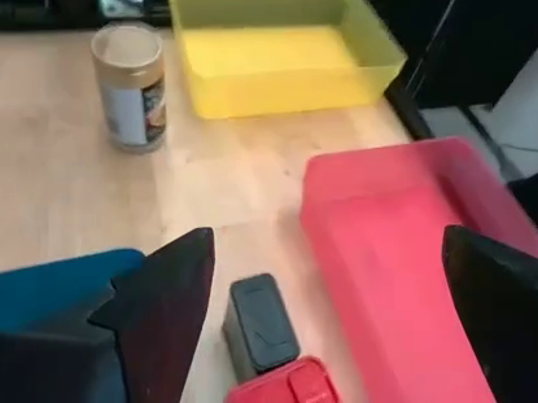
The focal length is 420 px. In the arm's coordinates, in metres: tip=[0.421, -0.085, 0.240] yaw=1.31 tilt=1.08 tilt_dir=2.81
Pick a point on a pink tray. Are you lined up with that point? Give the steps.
Pink tray: pixel (384, 195)
Spot straight below the gripper: below the picture
Offset right in the picture ≈ 0.127 m
Offset up in the picture ≈ 0.219 m
Picture right, in the arm's axes = (cos(yaw), sin(yaw)) = (cos(1.31), sin(1.31)) = (0.258, 0.966)
Picture up, in the arm's axes = (-sin(yaw), cos(yaw)) = (-0.966, 0.258)
Move = offset right · picture right + offset up · picture up = 0.127 · (0.258, 0.966) + 0.219 · (-0.966, 0.258) = (-0.179, 0.179) m
Goal = tip + move = (0.421, -0.085) + (-0.179, 0.179) = (0.242, 0.094) m
Distance to move = √((-0.179)² + 0.179²) = 0.253 m
Lined up (within 0.02 m)? 0.253 ≥ 0.02, so no
